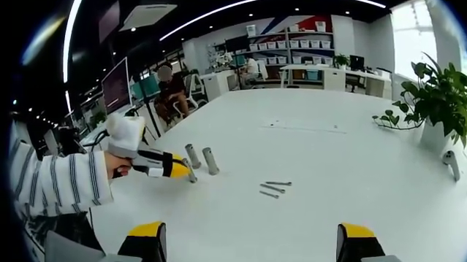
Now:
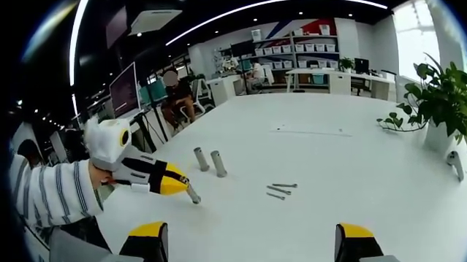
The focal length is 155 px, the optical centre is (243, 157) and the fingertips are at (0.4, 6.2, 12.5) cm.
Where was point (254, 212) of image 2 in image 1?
[248, 211]
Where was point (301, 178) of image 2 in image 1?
[295, 175]
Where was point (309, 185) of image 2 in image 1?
[303, 182]
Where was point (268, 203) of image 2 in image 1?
[262, 201]
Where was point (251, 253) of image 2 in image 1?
[246, 253]
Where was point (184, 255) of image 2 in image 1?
[180, 252]
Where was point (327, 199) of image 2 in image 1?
[323, 197]
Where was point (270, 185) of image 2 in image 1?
[264, 183]
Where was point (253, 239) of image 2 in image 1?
[247, 238]
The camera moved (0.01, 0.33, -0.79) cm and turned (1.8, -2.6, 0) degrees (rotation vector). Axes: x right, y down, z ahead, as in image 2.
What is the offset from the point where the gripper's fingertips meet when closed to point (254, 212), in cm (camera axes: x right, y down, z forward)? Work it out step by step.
In image 1: (248, 211)
Lens distortion: small
Corrected for the turn = (248, 211) rotated by (-1.8, 2.6, 0) degrees = (255, 217)
Parallax in y = 217 - 212 = 5 px, too small to triangulate
Estimated depth: about 27.0 cm
Right of the camera: about 2.0 cm
Down from the camera: about 10.2 cm
From the fingertips = (right, down, depth) - fingertips = (2.0, 10.2, 27.0) - (0.4, 6.2, 12.5) = (1.6, 4.0, 14.5) cm
If I closed now, would that point be between the fingertips? no
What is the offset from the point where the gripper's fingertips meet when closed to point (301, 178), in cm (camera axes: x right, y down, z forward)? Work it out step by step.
In image 1: (295, 175)
Lens distortion: small
Corrected for the turn = (295, 175) rotated by (-1.8, 2.6, 0) degrees = (303, 180)
Parallax in x = 303 - 301 = 2 px, too small to triangulate
Estimated depth: about 31.6 cm
Right of the camera: about 12.4 cm
Down from the camera: about 4.6 cm
From the fingertips = (right, down, depth) - fingertips = (12.4, 4.6, 31.6) - (0.4, 6.2, 12.5) = (12.0, -1.6, 19.1) cm
If I closed now, would that point be between the fingertips? no
